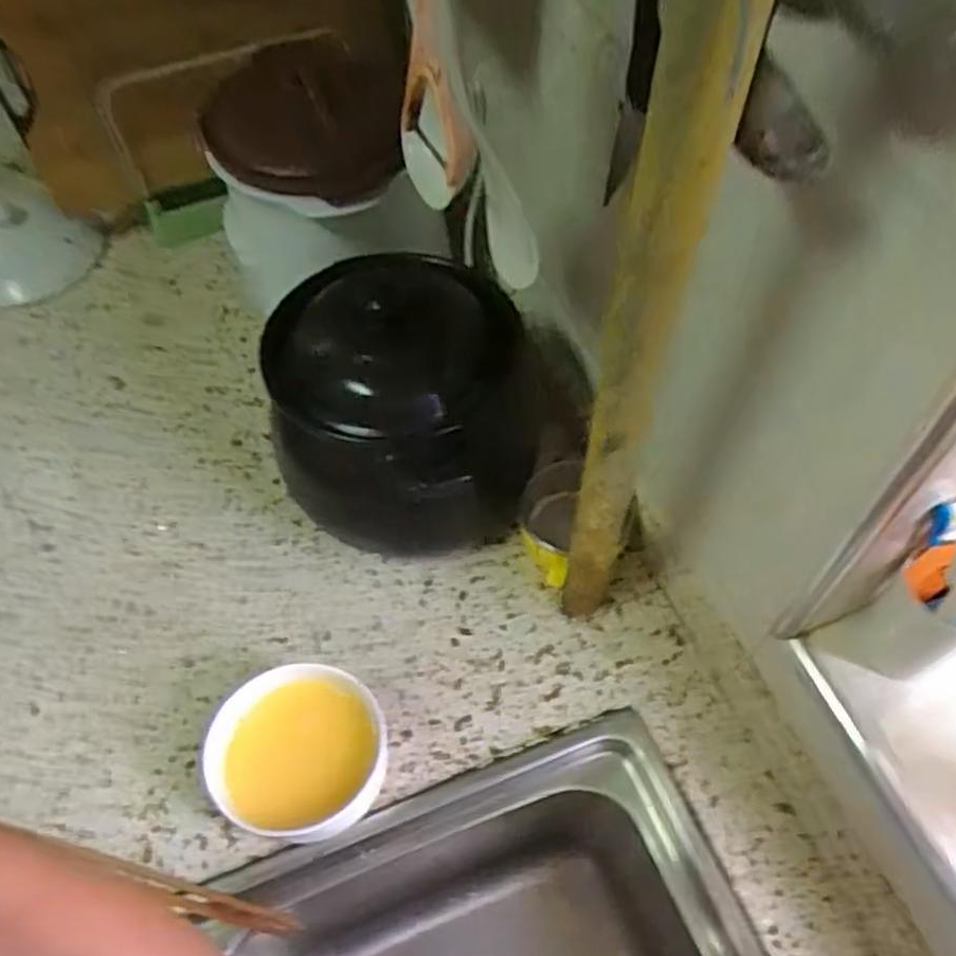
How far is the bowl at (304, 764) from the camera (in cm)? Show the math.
Edges: (200, 753), (388, 753)
Actual span ≈ 14.0 cm
Span in pixels = 388 - 200 = 188 px
Focal length ≈ 770 px
Distance from the camera = focal length * actual span / span in pixels = 770 * 14.0 / 188 = 57.3 cm
